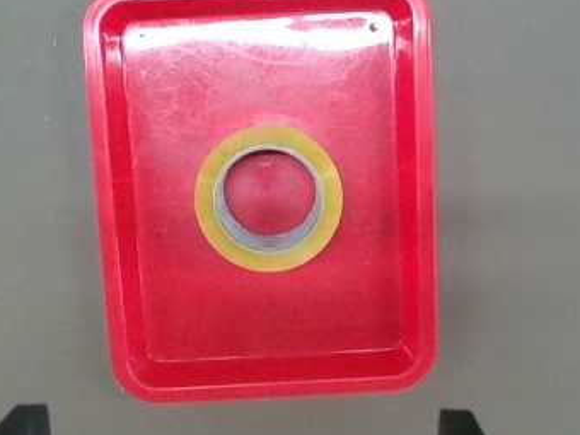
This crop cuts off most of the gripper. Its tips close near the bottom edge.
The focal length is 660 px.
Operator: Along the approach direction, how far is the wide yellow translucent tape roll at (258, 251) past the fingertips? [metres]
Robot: approx. 0.340 m
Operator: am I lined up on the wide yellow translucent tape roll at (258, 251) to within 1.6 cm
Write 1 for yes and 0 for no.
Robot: 0
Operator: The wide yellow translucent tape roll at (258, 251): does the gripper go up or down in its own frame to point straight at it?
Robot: down
